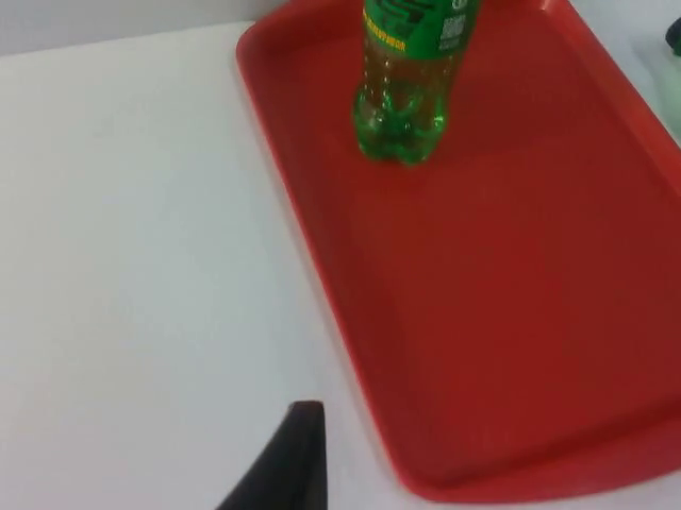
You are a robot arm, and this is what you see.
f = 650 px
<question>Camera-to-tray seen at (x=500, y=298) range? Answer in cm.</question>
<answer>37.8</answer>
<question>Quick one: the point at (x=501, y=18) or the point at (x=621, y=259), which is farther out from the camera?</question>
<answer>point at (x=501, y=18)</answer>
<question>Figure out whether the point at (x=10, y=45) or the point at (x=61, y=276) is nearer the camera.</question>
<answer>point at (x=61, y=276)</answer>
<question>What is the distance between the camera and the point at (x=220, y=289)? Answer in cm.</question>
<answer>37.1</answer>
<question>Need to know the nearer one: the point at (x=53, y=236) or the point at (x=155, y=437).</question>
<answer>point at (x=155, y=437)</answer>
